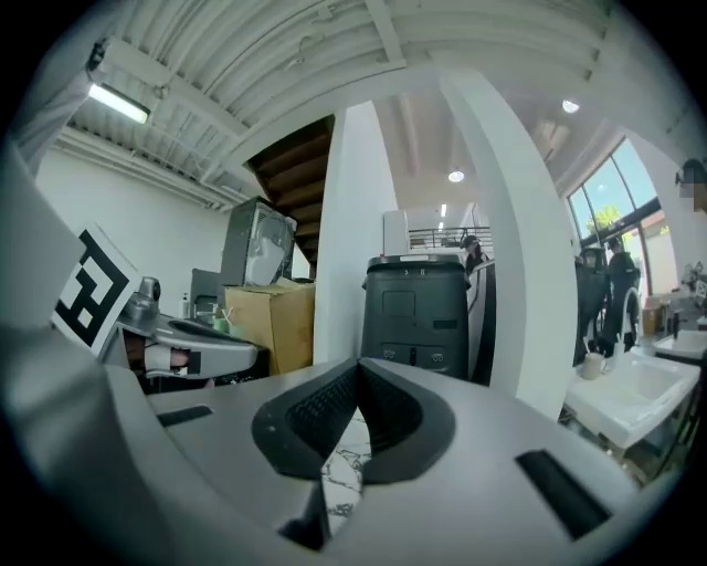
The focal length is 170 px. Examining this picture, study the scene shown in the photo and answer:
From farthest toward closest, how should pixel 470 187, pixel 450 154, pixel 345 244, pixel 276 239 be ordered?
pixel 470 187 → pixel 450 154 → pixel 276 239 → pixel 345 244

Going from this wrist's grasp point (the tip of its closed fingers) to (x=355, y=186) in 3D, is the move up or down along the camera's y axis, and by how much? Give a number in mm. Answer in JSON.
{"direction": "up", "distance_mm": 759}

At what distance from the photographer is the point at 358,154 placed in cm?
125.2

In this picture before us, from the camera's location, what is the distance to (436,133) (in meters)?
3.239

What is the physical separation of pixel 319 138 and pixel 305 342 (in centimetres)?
187.0

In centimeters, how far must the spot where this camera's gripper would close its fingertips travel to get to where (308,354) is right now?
88.1

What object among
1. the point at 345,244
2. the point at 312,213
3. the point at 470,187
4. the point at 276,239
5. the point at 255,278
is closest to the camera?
the point at 345,244

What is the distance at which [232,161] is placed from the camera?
4.999 ft

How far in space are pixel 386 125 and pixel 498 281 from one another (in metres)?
4.581

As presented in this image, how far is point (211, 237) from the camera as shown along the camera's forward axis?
2.421 m

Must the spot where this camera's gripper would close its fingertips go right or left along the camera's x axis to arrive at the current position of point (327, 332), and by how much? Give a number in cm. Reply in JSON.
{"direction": "left", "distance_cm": 14.9}

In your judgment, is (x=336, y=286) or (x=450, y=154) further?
(x=450, y=154)

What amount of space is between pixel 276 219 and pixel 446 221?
18.211ft

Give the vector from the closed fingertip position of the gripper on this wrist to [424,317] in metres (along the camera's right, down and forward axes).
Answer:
(0.318, 0.127, 0.633)

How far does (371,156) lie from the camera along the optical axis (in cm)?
163.0

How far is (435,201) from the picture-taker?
4.849 metres

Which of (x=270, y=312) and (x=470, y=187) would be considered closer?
(x=270, y=312)

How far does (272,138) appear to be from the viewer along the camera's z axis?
1.298m

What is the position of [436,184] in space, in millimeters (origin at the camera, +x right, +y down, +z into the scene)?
(2551, -3097, 4700)

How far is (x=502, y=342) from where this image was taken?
1.596ft

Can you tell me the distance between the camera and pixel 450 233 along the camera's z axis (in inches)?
207.00

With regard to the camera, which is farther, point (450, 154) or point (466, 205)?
point (466, 205)

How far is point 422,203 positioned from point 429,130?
2.234 meters

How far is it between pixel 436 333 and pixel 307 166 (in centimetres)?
213.3

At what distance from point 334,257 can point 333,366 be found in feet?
2.675

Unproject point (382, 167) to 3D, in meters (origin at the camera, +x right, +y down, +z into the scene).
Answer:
(0.354, -1.622, 2.142)

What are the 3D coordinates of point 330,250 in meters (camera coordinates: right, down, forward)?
(-0.147, -0.155, 0.876)
